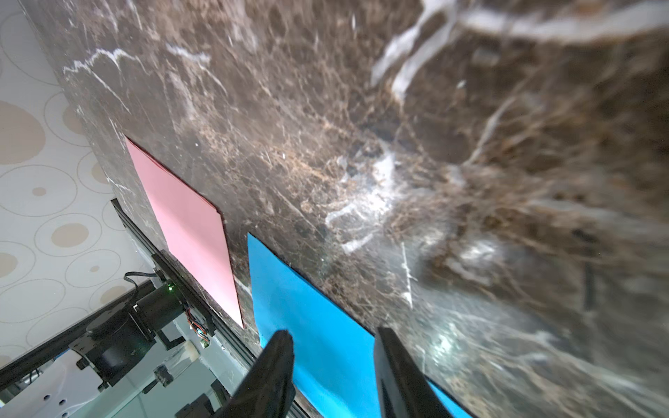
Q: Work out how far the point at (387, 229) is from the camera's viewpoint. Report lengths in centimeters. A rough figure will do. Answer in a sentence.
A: The distance from the camera to the point at (387, 229) is 10 cm.
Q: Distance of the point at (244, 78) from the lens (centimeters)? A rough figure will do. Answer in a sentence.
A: The point at (244, 78) is at a depth of 12 cm.
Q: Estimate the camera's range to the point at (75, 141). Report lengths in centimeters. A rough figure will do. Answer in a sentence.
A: The camera sees the point at (75, 141) at a depth of 46 cm.
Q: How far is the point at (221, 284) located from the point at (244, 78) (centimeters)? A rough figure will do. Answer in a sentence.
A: The real-world distance between the point at (221, 284) and the point at (244, 78) is approximately 24 cm.
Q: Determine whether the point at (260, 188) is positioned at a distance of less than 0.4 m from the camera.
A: Yes.
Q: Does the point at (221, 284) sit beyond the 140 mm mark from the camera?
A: Yes.
